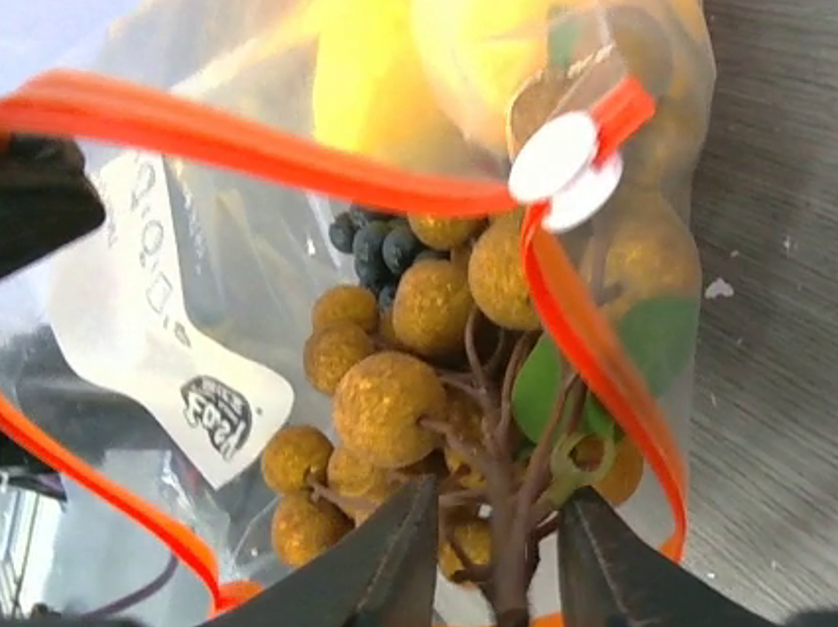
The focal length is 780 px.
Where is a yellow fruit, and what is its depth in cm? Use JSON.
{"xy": [384, 398], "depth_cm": 17.1}
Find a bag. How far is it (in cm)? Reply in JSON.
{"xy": [445, 205], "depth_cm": 12.6}
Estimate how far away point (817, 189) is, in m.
0.239
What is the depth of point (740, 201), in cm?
25.8
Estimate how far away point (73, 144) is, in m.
0.131
